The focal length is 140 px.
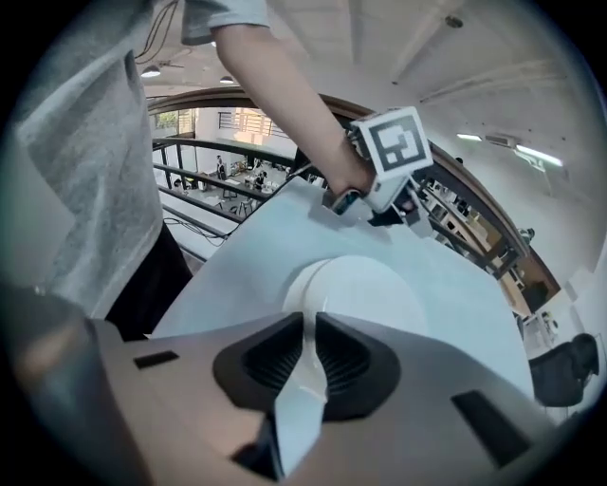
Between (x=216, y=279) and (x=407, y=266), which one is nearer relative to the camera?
(x=216, y=279)

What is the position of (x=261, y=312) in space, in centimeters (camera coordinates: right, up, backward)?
(-4.4, -6.5, -11.9)

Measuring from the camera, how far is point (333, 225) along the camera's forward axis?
25.9 cm

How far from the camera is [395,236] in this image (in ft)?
0.984

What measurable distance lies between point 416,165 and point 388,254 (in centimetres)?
16.2

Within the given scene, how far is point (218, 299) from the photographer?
0.378 ft

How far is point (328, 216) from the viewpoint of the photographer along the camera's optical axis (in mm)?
276

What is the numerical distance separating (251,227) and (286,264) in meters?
0.079

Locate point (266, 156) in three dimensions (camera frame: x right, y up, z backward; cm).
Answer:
(-16.4, 32.3, -48.0)

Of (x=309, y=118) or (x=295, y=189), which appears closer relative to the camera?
(x=309, y=118)

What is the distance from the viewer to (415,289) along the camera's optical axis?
0.197 meters

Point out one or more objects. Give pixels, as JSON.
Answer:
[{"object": "plate", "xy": [371, 294]}]

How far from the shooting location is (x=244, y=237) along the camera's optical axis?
0.179 metres

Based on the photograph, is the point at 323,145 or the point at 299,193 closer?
the point at 323,145

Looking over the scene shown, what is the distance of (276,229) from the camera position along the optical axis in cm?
20.8

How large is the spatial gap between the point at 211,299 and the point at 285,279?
77mm

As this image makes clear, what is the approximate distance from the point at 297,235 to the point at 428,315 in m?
0.234

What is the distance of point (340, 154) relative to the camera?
0.537 ft
